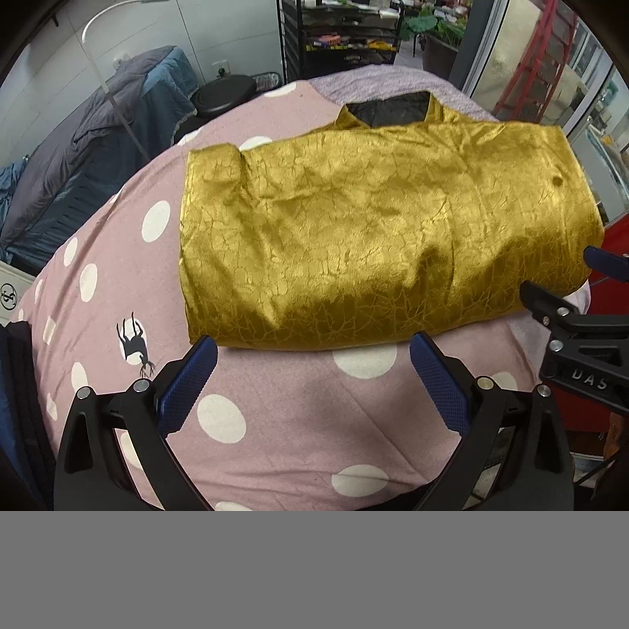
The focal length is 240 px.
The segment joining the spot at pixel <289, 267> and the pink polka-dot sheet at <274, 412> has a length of 18.1 centimetres.
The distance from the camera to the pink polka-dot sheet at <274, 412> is 24.5 centimetres.
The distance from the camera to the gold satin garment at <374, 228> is 20.4 centimetres.
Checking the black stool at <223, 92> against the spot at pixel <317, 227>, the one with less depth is the spot at pixel <317, 227>.
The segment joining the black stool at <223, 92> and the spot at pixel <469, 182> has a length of 110.2 centimetres.
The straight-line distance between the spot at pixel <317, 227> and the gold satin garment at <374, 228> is 4.9 centimetres.
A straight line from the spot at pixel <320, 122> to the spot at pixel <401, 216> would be 25.2 centimetres long.
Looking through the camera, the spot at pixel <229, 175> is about 22.3 centimetres away.
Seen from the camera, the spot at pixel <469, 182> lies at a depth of 19.4 centimetres.
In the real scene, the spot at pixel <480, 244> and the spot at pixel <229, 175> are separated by 25.1 centimetres, point to point.
